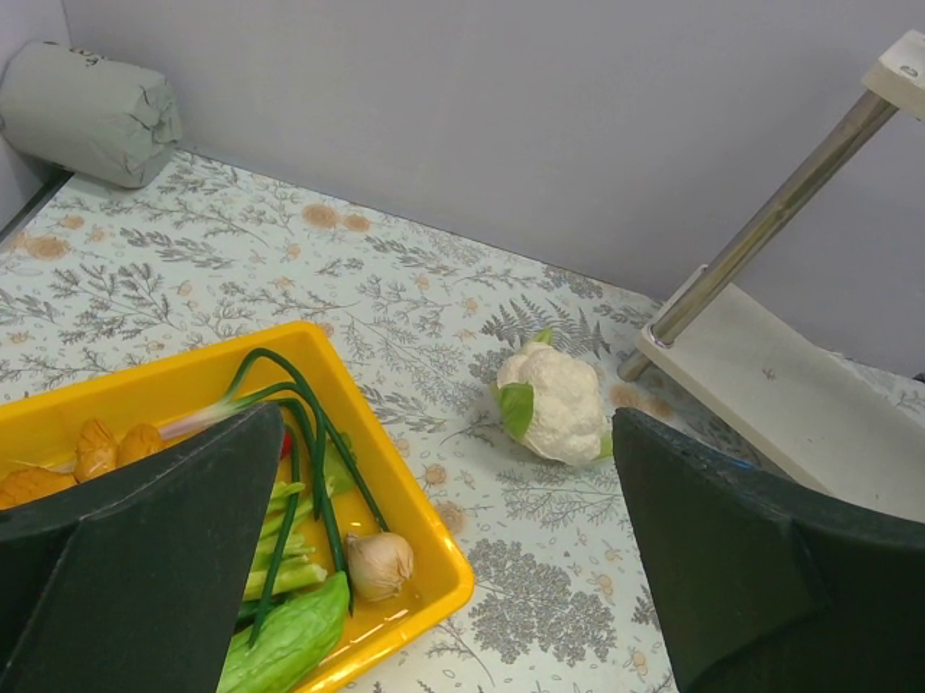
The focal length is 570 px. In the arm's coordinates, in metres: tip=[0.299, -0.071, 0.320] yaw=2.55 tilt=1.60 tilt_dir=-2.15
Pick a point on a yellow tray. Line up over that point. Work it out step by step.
Yellow tray: at (155, 393)
Spot straight below the gripper: (305, 651)
Offset right in the image ≈ -0.132 m
Offset up in the image ≈ 0.153 m
Image right, in the arm's axes = (cos(yaw), sin(yaw)) = (cos(2.55), sin(2.55)) = (-0.830, 0.558)
Image up, in the arm's axes = (-sin(yaw), cos(yaw)) = (-0.558, -0.830)
Move = offset right · image right + offset up · image up = -0.132 · (-0.830, 0.558) + 0.153 · (-0.558, -0.830) = (0.024, -0.201) m
Target = tip + move = (0.299, -0.071) + (0.024, -0.201) = (0.323, -0.272) m
Distance to move = √(0.024² + (-0.201)²) = 0.202 m
Lined up before the move (within 0.02 m)? 0.202 ≥ 0.02, so no
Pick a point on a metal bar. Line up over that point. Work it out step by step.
Metal bar: at (872, 111)
Spot straight below the gripper: (305, 651)
Offset right in the image ≈ 0.286 m
Offset up in the image ≈ 0.288 m
Image right, in the arm's axes = (cos(yaw), sin(yaw)) = (cos(2.55), sin(2.55)) = (-0.830, 0.558)
Image up, in the arm's axes = (-sin(yaw), cos(yaw)) = (-0.558, -0.830)
Move = offset right · image right + offset up · image up = 0.286 · (-0.830, 0.558) + 0.288 · (-0.558, -0.830) = (-0.398, -0.079) m
Target = tip + move = (0.299, -0.071) + (-0.398, -0.079) = (-0.099, -0.150) m
Distance to move = √((-0.398)² + (-0.079)²) = 0.406 m
Lined up before the move (within 0.02 m)? 0.406 ≥ 0.02, so no
